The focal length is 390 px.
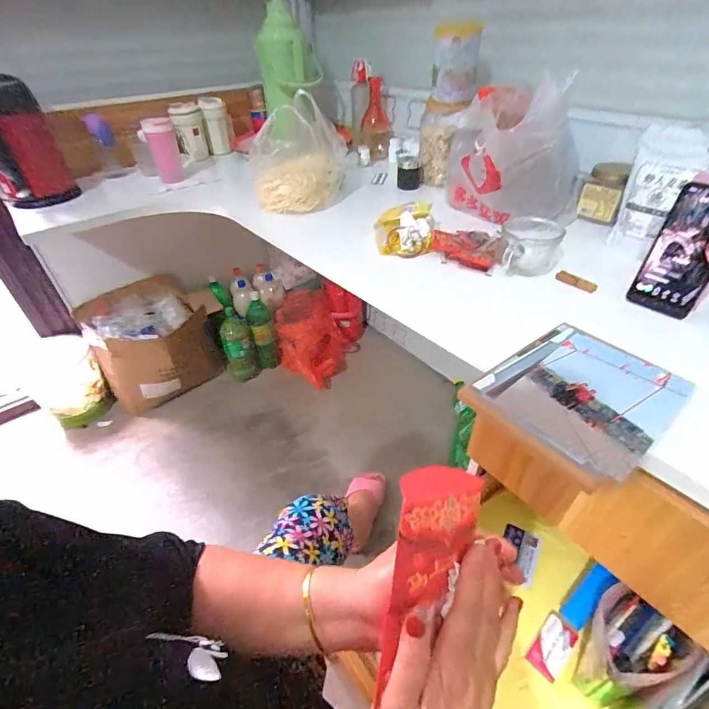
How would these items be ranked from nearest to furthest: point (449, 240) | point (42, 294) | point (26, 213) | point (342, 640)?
1. point (342, 640)
2. point (449, 240)
3. point (26, 213)
4. point (42, 294)

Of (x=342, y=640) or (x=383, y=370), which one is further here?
(x=383, y=370)

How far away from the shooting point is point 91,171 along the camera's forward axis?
1.103m

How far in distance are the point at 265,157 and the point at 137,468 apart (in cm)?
103.2

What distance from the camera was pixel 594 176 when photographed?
78.9 centimetres

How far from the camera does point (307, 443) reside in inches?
53.23

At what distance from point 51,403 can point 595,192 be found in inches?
67.61

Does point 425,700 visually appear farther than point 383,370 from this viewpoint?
No

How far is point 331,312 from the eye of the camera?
4.982 feet

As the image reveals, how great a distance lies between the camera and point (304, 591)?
0.330 m

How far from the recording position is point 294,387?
4.923ft

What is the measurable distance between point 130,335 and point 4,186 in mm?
516

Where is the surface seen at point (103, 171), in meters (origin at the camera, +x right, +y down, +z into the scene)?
(-0.714, -0.521, 1.118)

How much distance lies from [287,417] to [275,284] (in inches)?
20.89

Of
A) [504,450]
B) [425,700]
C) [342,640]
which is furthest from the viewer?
[504,450]

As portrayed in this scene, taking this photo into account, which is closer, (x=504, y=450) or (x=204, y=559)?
(x=204, y=559)

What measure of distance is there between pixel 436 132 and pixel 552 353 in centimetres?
69.8

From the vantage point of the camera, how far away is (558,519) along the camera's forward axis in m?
0.490

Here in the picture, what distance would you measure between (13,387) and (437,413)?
4.944ft

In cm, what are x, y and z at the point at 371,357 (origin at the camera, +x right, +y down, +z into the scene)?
(7.2, 1.1, 164.6)

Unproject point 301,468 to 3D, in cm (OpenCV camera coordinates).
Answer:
(-17.5, 37.5, 128.9)

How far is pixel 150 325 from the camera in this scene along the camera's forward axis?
138.2cm

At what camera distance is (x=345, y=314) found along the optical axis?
1583 mm
